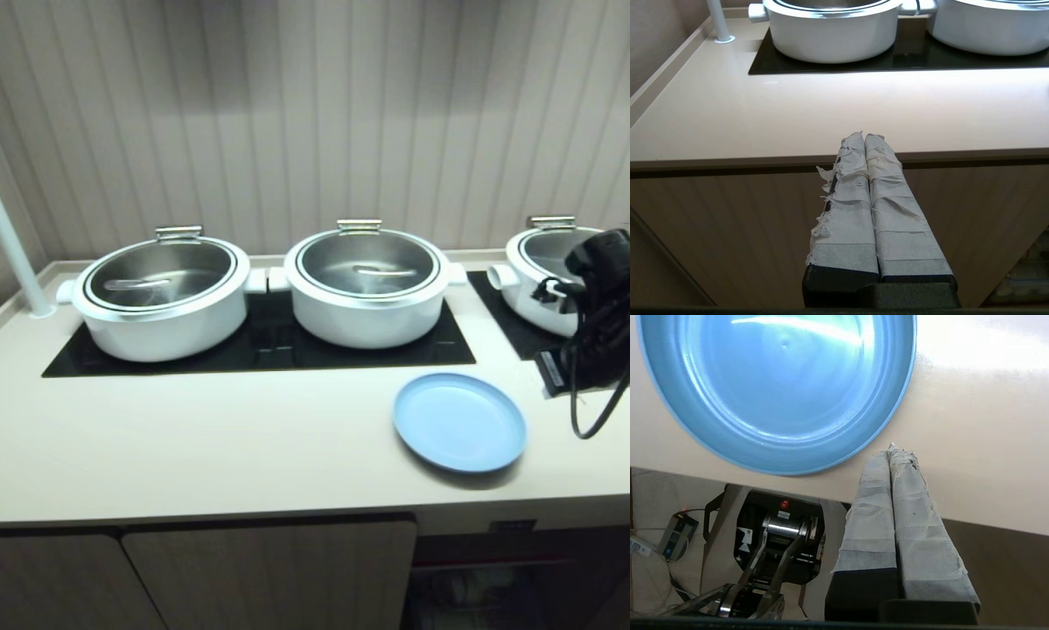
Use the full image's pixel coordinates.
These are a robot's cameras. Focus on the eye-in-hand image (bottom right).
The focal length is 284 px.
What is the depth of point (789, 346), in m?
0.226
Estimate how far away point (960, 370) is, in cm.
22.6
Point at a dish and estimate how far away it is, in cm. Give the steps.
Pixel: (777, 389)
Edges: (660, 395), (903, 395)
Size in the image = 903 − 660 = 243 px
True size ≈ 18.2 cm
Distance = focal length × true size ÷ size in the image = 284 × 18.2 ÷ 243 = 21.3 cm
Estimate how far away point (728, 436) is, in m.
0.233
